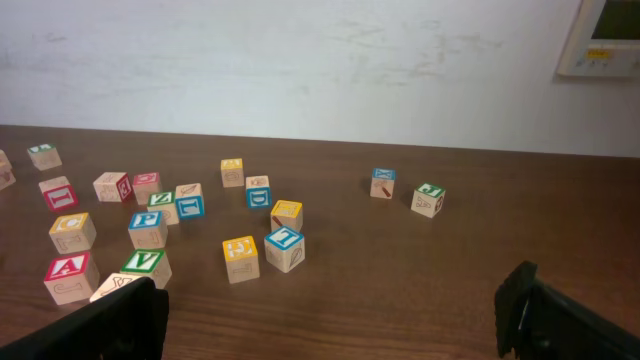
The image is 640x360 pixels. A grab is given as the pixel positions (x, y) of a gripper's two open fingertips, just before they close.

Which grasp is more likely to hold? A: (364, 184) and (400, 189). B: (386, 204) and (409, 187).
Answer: A

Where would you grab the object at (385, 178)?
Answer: [[354, 185], [409, 191]]

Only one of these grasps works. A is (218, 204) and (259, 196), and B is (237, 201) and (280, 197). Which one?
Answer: B

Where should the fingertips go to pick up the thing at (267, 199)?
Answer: [[240, 198], [279, 196]]

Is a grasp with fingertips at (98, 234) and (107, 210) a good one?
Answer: No

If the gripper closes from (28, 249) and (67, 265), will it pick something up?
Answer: No

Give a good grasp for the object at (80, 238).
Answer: [[49, 242], [103, 234]]

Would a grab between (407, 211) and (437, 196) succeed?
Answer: Yes

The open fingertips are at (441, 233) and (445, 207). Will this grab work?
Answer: No

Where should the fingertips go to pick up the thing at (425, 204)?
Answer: [[408, 198], [446, 213]]

